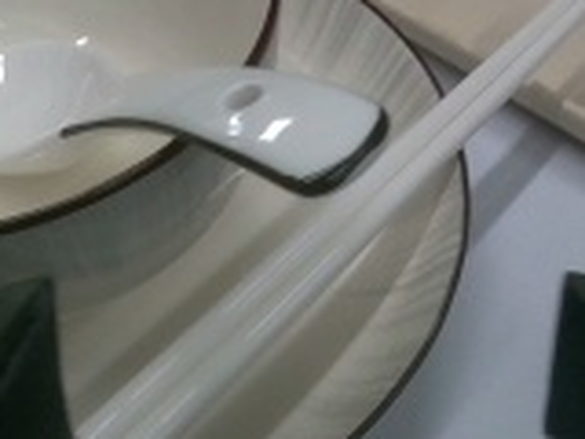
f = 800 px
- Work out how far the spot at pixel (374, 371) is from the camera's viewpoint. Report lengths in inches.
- 6 in.
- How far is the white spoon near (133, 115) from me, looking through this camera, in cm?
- 13 cm.
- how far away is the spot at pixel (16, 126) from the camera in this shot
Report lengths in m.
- 0.18 m.
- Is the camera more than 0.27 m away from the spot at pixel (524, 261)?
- No.
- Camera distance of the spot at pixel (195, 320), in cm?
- 18 cm.
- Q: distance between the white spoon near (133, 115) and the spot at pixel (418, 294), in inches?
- 3 in.
